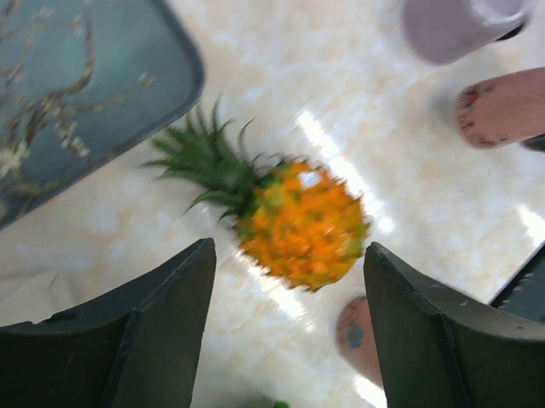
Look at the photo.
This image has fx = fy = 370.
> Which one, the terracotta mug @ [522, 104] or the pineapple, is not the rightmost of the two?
the pineapple
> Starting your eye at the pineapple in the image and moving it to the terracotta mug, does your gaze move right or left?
right
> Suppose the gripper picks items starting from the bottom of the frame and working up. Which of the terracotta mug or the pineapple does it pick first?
the pineapple
